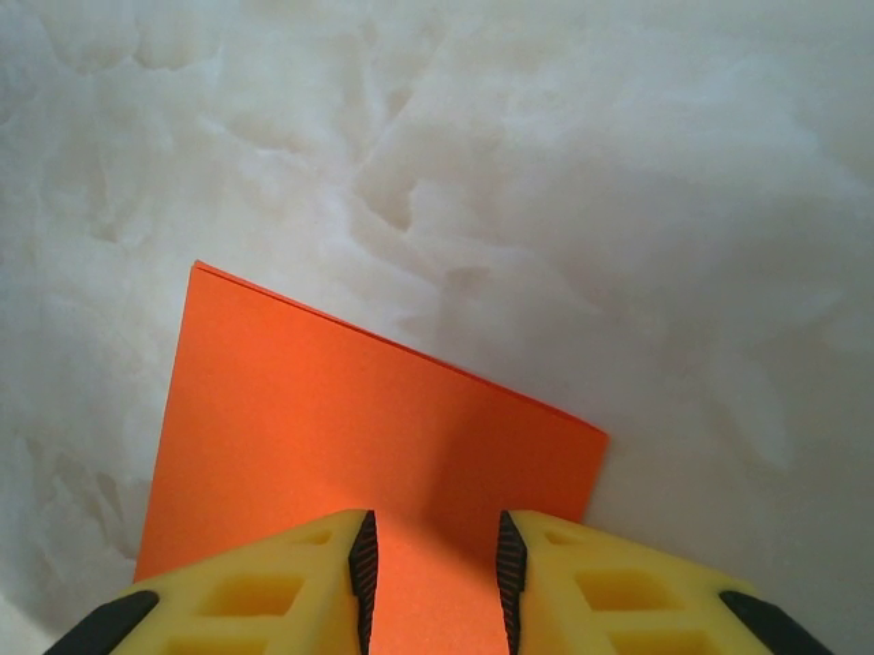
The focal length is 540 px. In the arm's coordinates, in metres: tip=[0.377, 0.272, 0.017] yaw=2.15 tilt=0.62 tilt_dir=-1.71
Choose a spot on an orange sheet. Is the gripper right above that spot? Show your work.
Orange sheet: at (302, 416)
Spot straight below the gripper: (454, 525)
Gap right in the picture: about -0.035 m
Gap up in the picture: about 0.017 m
Picture right, in the arm's axes = (cos(yaw), sin(yaw)) = (cos(2.15), sin(2.15)) = (-0.547, 0.837)
Picture up, in the arm's axes = (-sin(yaw), cos(yaw)) = (-0.837, -0.547)
Move = gap right * picture right + gap up * picture up = -0.035 * (-0.547, 0.837) + 0.017 * (-0.837, -0.547) = (0.005, -0.039) m
Target = tip + move = (0.377, 0.272) + (0.005, -0.039) = (0.382, 0.233) m
Length of the move = sqrt(0.005^2 + (-0.039)^2) = 0.039 m
Lined up (within 0.02 m)? 0.039 >= 0.02, so no
